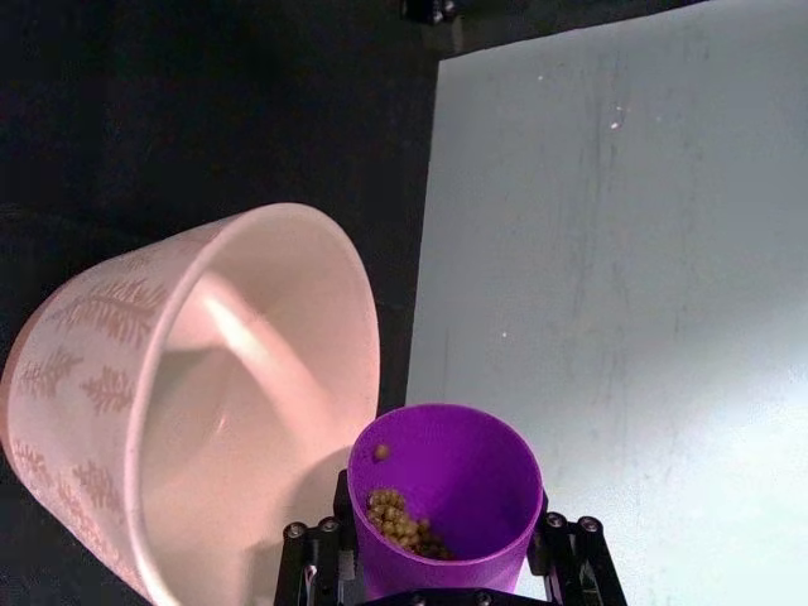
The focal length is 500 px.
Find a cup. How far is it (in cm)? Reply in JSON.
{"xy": [190, 390], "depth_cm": 21.0}
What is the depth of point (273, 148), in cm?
27.0
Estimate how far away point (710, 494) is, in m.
0.634
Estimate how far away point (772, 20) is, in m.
0.676
